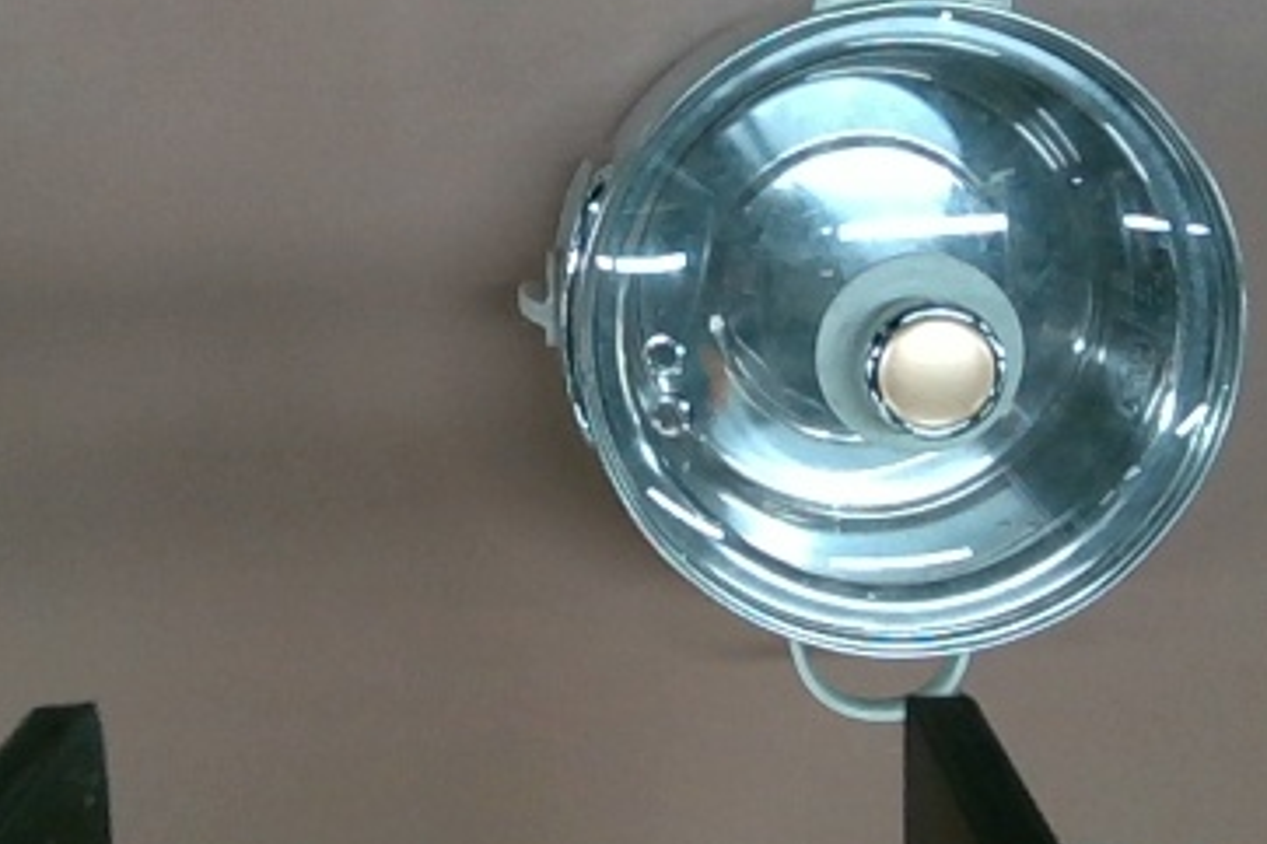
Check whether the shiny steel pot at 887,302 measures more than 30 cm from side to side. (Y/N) N.
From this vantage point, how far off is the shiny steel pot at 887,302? Looks like 45 cm.
